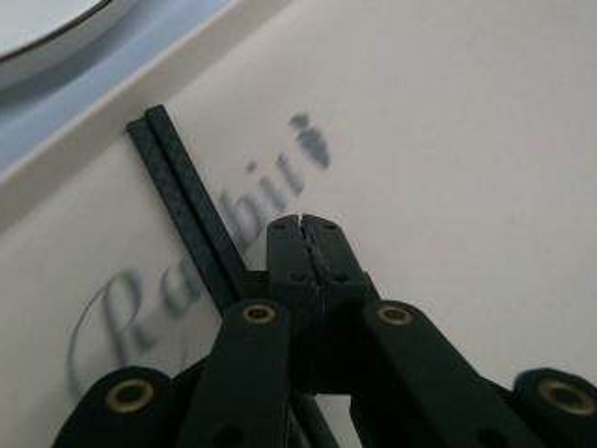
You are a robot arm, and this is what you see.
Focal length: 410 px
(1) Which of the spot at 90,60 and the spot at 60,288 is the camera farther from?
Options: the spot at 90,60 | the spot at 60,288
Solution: the spot at 90,60
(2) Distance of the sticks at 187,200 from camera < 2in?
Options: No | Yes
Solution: No
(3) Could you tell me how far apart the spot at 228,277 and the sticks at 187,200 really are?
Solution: 1.0in.
